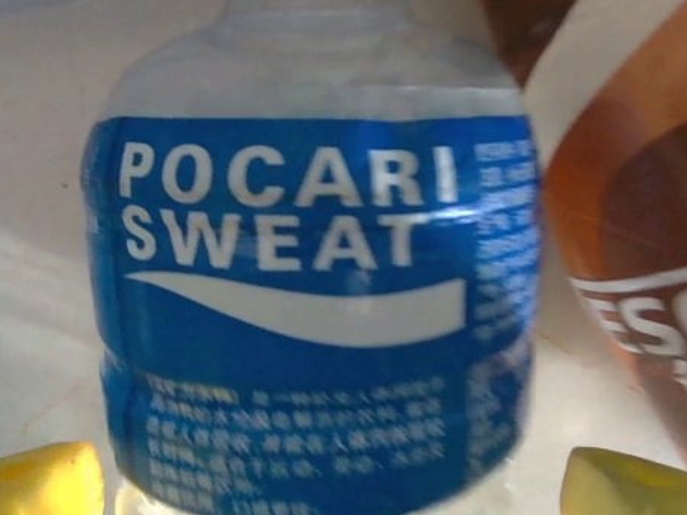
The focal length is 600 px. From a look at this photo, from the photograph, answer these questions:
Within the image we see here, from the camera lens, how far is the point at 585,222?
0.087 m

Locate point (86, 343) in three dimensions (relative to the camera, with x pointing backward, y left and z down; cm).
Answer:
(-12.0, 5.3, 1.8)

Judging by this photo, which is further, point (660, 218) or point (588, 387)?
point (588, 387)

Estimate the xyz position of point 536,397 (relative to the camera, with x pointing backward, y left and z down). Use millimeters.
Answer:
(-128, -41, 30)

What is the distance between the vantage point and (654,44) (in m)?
0.075

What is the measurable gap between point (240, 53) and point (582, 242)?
0.184 feet

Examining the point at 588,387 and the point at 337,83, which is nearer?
the point at 337,83

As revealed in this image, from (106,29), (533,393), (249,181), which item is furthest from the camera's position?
(533,393)

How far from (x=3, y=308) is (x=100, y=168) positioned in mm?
70

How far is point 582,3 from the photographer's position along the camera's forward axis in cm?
7.8

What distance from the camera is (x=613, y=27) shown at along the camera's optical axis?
76 millimetres

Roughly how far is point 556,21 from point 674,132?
0.021 metres

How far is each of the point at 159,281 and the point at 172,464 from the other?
0.070ft

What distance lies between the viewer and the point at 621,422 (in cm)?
13.1

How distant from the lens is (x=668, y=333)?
0.269 feet

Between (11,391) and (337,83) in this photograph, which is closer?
(337,83)

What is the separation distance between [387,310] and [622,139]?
0.137 ft

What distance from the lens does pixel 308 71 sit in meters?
0.064

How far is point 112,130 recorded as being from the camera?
0.209ft

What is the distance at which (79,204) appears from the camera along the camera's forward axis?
0.370 ft

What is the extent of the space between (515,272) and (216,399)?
3.6 cm

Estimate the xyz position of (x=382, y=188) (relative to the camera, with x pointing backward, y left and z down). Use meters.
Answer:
(-0.058, -0.004, -0.007)

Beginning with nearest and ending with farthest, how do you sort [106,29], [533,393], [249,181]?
[249,181], [106,29], [533,393]
